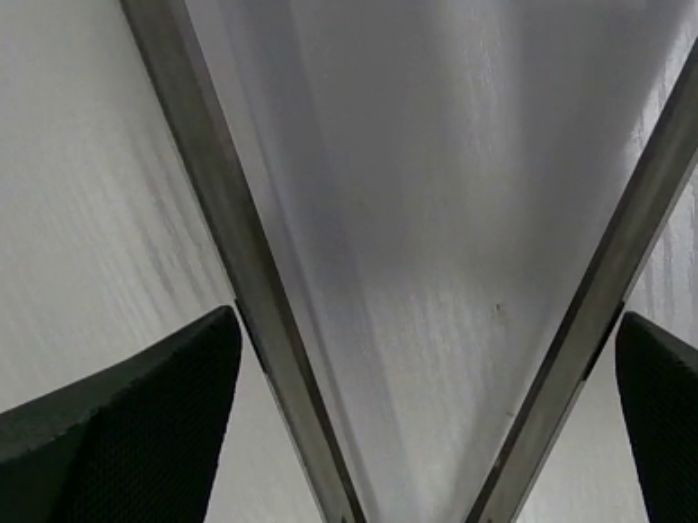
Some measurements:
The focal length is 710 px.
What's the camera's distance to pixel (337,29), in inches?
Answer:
Pixel (337,29) sits about 5.2 in away.
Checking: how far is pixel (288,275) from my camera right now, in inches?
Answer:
Roughly 6.2 in.
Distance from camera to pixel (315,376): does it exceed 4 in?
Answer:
Yes
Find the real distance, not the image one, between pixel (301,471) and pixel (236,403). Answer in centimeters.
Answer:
Looks like 2.6 cm.
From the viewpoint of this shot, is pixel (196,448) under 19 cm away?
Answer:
Yes
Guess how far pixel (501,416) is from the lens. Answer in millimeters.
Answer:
167 mm, roughly.
